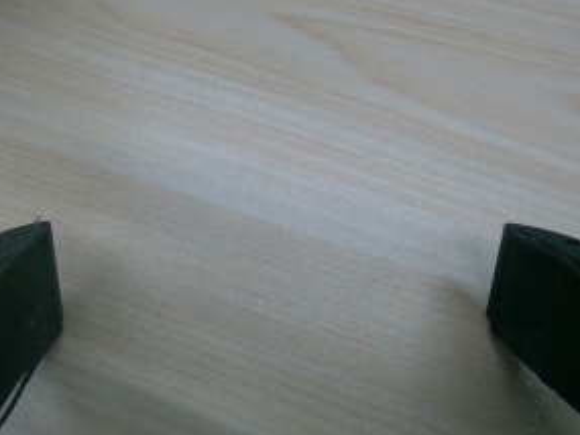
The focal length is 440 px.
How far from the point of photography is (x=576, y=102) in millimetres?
137

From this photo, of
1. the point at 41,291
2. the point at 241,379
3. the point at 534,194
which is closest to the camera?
the point at 41,291

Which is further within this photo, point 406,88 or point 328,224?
point 406,88

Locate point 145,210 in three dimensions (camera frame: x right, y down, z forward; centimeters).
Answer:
(-3.6, -0.2, 10.7)

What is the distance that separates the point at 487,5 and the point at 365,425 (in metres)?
0.136

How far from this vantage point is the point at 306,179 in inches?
4.56

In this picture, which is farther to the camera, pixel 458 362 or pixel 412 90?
pixel 412 90

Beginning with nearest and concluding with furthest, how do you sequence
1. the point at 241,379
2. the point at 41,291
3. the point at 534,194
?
the point at 41,291, the point at 241,379, the point at 534,194

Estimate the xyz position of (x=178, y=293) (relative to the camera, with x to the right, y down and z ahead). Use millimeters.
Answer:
(-26, 17, 99)

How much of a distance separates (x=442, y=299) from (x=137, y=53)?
0.109 m

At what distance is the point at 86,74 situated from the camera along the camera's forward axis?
12.4 centimetres

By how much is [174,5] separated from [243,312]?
0.338ft

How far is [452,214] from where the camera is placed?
0.116 meters

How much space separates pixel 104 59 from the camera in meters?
0.127

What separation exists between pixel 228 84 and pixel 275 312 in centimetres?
6.8

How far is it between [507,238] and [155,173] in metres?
0.080

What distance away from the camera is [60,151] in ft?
0.366

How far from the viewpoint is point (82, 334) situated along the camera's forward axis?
0.093 meters

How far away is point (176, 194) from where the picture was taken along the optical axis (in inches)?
4.33

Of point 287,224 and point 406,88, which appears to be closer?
point 287,224

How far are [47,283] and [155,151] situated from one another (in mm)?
51

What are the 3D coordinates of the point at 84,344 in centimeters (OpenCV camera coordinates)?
(-4.5, 2.8, 9.2)

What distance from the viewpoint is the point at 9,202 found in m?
0.104
